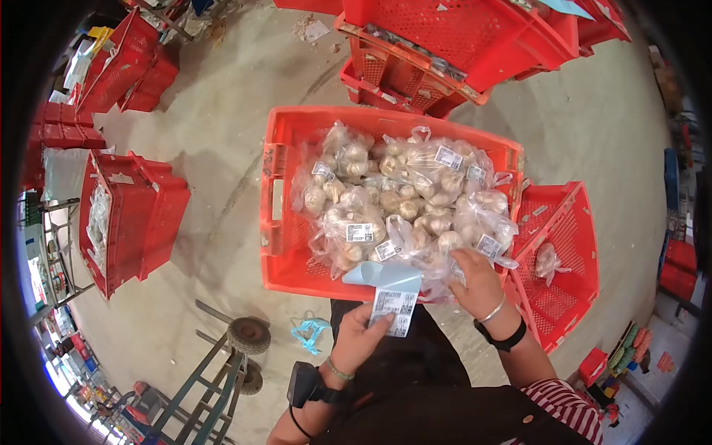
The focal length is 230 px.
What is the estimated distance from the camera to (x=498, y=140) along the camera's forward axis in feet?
1.481

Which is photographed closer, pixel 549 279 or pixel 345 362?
pixel 345 362

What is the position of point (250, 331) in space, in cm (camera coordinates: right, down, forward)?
(-61.1, 57.3, 100.8)

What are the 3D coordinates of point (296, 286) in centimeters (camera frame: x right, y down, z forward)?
(-16.0, 14.5, 50.3)

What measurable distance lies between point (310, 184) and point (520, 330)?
51.3cm

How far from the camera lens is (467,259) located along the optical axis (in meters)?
0.345

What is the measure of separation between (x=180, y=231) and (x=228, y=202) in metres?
0.376

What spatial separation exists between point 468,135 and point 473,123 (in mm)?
676

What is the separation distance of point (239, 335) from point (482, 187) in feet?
4.013

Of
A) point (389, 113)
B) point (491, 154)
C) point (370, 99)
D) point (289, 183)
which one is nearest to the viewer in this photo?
point (389, 113)

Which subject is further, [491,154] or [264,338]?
[264,338]

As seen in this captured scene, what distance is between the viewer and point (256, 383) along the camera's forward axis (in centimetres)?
104.1

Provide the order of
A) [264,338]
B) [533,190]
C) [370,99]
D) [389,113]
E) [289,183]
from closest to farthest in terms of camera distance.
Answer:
[389,113]
[289,183]
[533,190]
[370,99]
[264,338]

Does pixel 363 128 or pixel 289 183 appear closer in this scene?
pixel 289 183

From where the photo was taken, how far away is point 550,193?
63.2 cm

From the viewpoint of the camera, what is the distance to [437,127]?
46.4 cm

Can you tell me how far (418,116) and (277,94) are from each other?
85.6 centimetres

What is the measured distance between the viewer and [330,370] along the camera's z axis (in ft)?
0.906

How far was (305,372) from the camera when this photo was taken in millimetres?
251

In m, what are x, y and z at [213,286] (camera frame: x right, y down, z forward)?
(-0.883, 0.364, 1.078)

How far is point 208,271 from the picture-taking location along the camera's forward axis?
105.1cm

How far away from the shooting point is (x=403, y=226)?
0.473m

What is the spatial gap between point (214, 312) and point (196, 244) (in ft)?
1.508
